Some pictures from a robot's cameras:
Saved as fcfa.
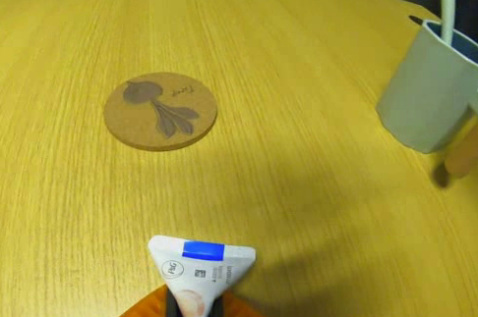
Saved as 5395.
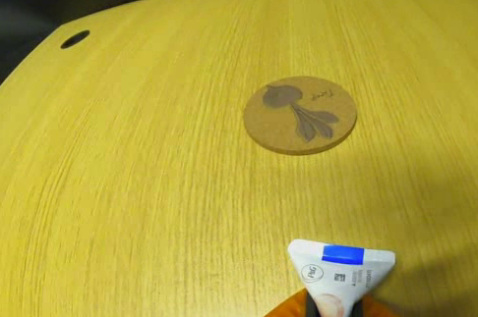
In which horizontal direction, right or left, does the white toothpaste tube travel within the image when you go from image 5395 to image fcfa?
left
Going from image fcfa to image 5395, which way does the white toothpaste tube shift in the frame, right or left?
right
